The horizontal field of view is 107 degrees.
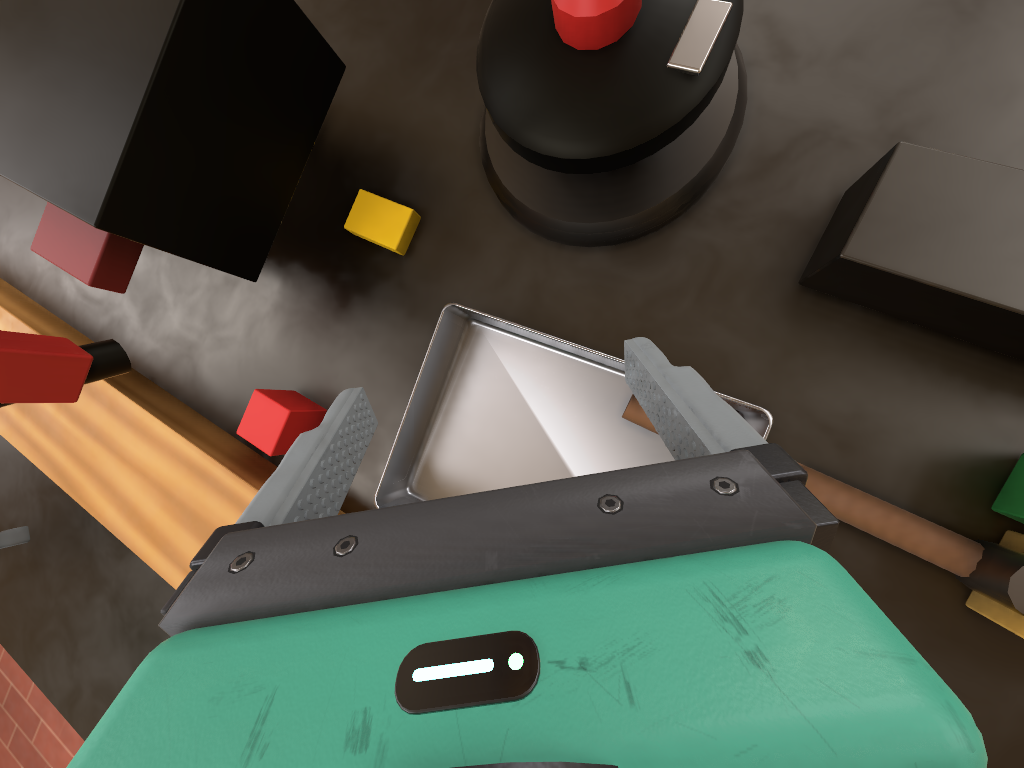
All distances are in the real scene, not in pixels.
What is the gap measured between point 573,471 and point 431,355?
161 mm

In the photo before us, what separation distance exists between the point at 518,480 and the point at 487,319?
5.83 inches

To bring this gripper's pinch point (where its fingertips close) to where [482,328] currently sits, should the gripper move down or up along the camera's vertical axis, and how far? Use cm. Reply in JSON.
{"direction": "up", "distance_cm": 5.3}

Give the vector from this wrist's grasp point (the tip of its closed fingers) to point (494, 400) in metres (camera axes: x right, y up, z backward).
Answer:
(-0.009, -0.016, -0.194)

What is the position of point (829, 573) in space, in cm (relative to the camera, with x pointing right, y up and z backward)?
(4.4, -2.6, -5.3)

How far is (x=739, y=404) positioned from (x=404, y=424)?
25.9cm

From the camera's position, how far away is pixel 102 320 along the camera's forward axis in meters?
0.512

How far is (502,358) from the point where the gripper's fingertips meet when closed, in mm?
196

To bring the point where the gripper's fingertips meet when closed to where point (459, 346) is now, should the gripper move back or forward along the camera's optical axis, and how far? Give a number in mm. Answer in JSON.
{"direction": "forward", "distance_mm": 205}

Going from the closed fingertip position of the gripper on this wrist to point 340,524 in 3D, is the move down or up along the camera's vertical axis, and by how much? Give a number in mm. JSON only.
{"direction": "down", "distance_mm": 29}

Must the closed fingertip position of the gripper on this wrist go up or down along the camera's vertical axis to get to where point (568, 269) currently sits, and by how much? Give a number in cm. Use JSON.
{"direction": "up", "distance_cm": 10.5}

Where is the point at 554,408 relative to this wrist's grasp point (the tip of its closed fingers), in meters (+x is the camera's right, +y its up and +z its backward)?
(0.045, -0.022, -0.179)

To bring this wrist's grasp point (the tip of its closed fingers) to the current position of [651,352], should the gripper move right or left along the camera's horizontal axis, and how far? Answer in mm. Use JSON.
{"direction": "right", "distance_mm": 59}

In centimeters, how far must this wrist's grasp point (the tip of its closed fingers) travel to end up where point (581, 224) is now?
22.1

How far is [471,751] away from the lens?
43 millimetres

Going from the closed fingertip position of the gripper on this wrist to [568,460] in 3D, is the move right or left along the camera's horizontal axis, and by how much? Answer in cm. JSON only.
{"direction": "right", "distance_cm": 5.7}

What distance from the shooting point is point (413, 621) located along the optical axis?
0.057 m

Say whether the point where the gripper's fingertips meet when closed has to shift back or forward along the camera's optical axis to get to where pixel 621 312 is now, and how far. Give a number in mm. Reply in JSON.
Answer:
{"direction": "forward", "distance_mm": 172}

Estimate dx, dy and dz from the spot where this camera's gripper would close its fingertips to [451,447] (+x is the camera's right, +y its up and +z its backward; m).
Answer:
(-0.051, -0.062, -0.203)

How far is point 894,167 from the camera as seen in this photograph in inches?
9.46
